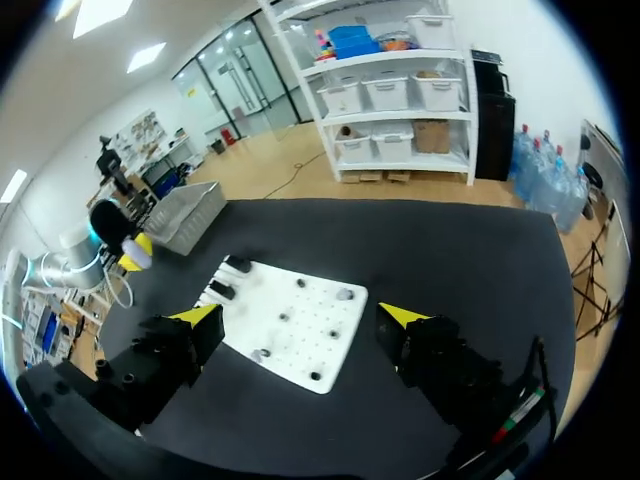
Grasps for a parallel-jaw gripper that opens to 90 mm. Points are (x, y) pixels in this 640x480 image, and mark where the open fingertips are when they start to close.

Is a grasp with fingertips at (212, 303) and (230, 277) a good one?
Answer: Yes

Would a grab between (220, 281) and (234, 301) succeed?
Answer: Yes

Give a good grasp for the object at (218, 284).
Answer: [[219, 301], [231, 281]]

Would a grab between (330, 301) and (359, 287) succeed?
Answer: Yes

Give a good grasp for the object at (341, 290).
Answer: [[339, 282], [349, 311]]

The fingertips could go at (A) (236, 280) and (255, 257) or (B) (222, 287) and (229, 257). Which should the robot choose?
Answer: A

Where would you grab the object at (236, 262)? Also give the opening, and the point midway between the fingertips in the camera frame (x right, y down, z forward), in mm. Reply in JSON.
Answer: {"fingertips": [[239, 283], [244, 252]], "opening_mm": 74, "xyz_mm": [-124, 65, 388]}

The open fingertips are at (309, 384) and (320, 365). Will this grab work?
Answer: Yes

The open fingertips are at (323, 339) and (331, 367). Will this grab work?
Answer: No

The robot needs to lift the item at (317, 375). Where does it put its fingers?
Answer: [[314, 364], [317, 388]]

